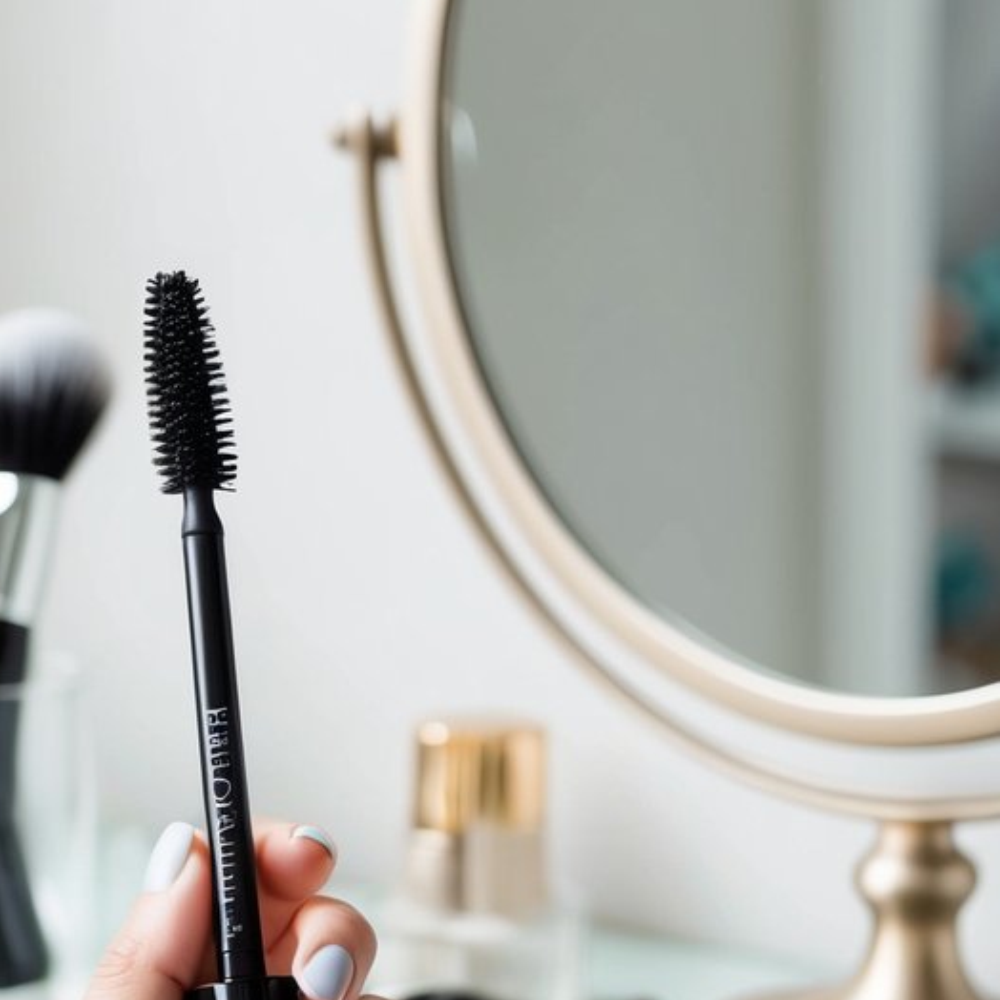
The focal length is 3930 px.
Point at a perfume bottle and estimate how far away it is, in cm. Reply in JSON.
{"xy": [481, 871], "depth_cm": 91.9}
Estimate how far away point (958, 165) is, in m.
0.847
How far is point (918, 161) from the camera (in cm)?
85.2
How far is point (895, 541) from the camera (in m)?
0.862
